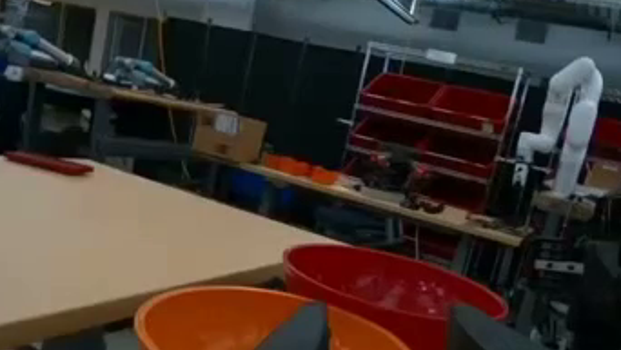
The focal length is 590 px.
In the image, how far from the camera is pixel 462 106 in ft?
14.343

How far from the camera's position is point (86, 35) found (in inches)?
212.90

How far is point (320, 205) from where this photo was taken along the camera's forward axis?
365.2cm

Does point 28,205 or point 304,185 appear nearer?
point 28,205

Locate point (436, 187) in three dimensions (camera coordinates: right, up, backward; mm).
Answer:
(873, -92, -4018)

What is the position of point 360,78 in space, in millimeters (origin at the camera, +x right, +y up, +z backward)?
(418, 776, -4901)

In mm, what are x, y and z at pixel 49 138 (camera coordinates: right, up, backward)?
(-1533, 205, -3597)

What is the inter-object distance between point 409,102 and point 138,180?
10.974 ft

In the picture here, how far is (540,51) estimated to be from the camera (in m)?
4.999

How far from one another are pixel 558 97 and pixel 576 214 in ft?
1.731

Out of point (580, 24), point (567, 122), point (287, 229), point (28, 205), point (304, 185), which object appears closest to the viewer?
point (28, 205)

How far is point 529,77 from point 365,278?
4.195 m

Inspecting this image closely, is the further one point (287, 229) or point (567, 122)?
point (567, 122)

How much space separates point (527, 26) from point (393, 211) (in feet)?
9.809

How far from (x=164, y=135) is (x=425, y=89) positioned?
197.4cm

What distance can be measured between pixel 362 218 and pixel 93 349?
10.031 feet

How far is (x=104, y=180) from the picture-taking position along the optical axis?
4.217 feet

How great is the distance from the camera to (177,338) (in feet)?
1.568

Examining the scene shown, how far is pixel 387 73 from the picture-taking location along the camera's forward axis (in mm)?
4669

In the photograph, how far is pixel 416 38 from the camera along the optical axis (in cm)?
520.5

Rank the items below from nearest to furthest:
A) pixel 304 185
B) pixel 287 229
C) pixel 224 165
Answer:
pixel 287 229
pixel 304 185
pixel 224 165

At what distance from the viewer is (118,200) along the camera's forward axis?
110.9cm

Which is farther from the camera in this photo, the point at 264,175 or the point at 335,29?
the point at 335,29
